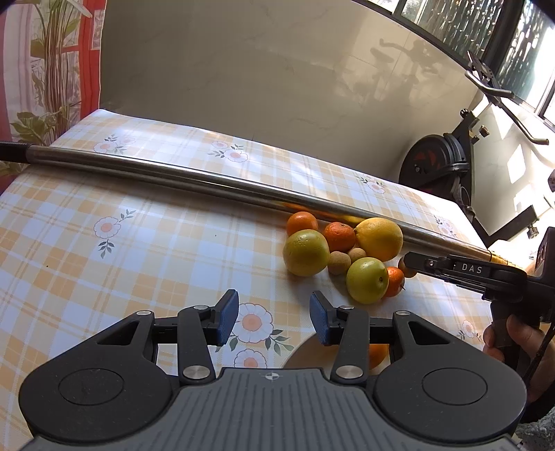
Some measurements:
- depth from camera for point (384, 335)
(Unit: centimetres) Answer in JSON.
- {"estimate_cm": 8.8}
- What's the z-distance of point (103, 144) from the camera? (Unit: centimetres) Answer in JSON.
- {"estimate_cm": 34.8}
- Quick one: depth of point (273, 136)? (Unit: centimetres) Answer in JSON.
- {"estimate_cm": 158.9}
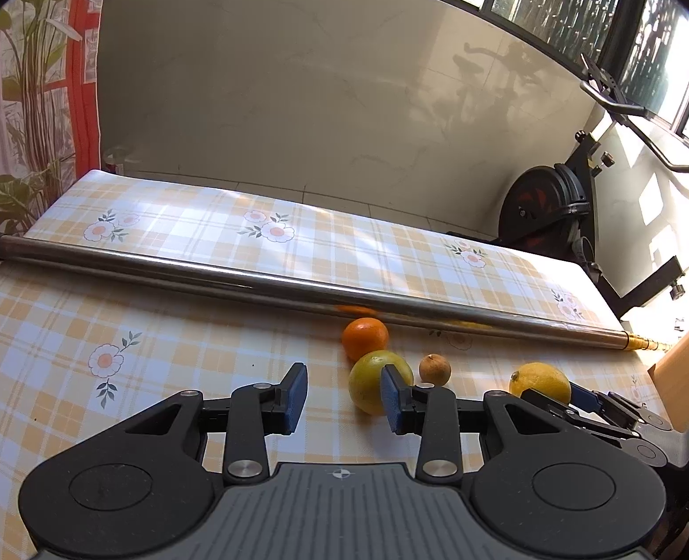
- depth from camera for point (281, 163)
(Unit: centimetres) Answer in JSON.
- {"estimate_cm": 153.2}
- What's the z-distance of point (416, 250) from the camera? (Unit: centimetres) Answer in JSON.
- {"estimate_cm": 42.9}
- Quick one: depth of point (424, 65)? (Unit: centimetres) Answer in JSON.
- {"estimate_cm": 119.4}
